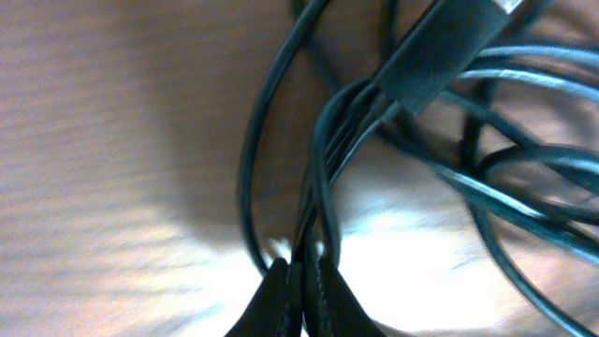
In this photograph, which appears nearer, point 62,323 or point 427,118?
point 427,118

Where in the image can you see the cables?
[328,153]

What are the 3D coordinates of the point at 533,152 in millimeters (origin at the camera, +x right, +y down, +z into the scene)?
(71, -5, 92)

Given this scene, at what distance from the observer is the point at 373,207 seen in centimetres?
10.3

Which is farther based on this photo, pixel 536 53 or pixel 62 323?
pixel 62 323

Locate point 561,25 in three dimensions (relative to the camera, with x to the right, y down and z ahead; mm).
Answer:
(76, -42, 88)

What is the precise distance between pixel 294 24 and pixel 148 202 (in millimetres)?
76

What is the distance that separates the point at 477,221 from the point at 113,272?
0.433 ft

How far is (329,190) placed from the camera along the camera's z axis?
0.100 meters

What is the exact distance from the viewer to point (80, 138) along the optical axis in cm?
10.0

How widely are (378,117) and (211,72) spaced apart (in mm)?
53

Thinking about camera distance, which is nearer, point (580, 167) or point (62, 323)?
point (580, 167)

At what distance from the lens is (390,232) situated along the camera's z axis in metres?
0.105

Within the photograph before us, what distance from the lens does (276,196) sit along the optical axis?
10.3 centimetres

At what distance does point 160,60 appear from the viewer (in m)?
0.093

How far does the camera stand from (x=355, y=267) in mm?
109

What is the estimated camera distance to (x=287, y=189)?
0.103m
